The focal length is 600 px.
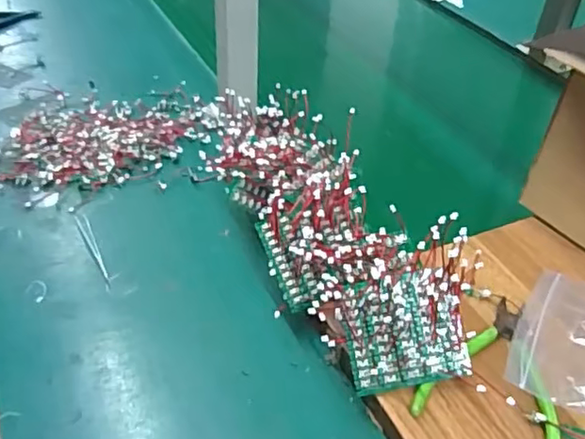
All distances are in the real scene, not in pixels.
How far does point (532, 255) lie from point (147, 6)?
0.794m

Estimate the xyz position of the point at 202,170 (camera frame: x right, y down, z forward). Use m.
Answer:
(-0.104, -0.057, 0.690)

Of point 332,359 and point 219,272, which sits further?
point 219,272

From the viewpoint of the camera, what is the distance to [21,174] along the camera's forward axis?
0.672 metres

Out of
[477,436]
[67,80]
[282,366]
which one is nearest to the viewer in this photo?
[477,436]

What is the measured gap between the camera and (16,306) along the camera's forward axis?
1.765 ft

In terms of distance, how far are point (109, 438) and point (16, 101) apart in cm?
52.7

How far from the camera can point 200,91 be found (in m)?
0.822

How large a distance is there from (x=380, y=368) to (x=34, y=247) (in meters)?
0.364

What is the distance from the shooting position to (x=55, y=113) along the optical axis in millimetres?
767

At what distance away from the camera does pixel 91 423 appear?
0.454 meters

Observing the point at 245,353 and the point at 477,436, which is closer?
the point at 477,436

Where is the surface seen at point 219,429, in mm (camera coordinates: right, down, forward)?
(-55, 159, 453)

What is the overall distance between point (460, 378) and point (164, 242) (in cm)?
32.2

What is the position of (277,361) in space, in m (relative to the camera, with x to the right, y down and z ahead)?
(-0.012, 0.118, 0.498)

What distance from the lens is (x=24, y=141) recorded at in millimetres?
714

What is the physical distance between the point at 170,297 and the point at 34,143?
29.3 cm

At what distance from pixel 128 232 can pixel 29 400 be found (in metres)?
0.208

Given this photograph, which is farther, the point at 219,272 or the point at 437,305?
the point at 219,272

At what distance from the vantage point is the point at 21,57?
897mm

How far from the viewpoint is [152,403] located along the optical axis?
0.470 m

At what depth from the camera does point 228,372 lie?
1.621 feet

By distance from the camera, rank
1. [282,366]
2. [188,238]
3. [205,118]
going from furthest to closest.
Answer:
[205,118] > [188,238] > [282,366]
